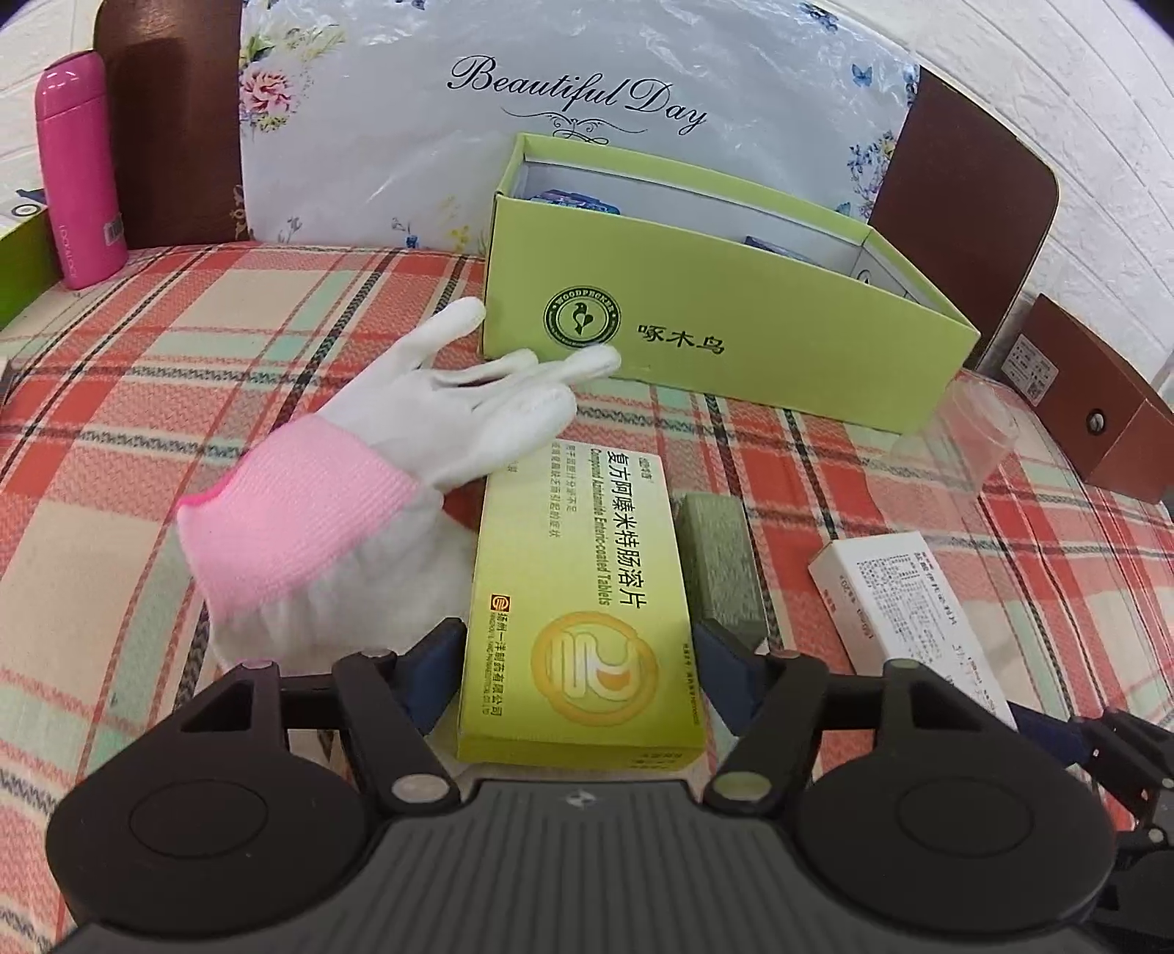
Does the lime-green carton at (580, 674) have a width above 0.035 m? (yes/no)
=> Yes
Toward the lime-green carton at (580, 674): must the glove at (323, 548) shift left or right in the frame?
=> right
